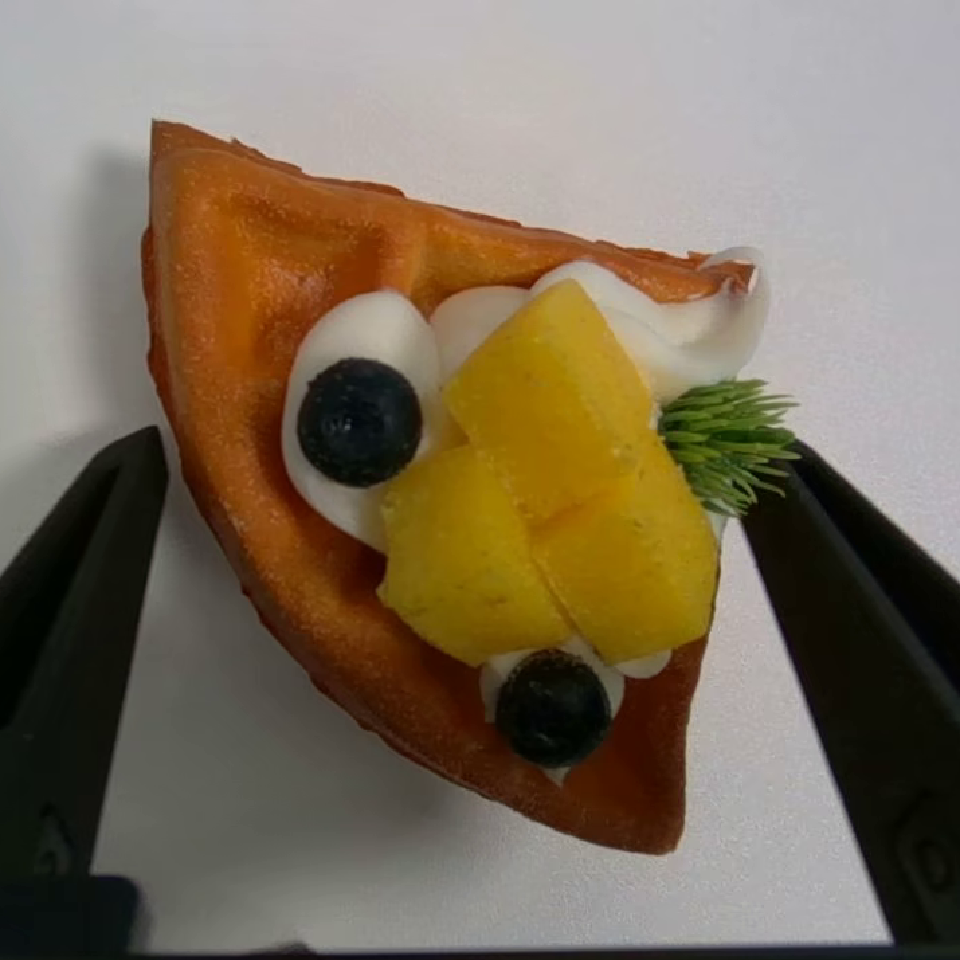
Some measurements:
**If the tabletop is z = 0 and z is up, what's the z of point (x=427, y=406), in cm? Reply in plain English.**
It's 4.6 centimetres up.

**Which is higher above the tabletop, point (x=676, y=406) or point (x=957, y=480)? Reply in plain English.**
It's point (x=676, y=406).

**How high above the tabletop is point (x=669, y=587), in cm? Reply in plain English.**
It's 5.5 centimetres up.

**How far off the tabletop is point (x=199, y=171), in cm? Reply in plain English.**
Its height is 3.4 centimetres.

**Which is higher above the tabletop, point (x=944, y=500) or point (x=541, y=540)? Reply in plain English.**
It's point (x=541, y=540).

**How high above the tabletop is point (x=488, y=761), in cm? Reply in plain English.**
Its height is 3.7 centimetres.

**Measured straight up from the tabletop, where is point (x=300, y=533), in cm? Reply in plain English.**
It's 3.6 centimetres up.

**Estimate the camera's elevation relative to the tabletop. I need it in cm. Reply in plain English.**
It's 13.6 centimetres up.

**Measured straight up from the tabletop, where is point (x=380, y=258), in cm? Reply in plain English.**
It's 3.5 centimetres up.

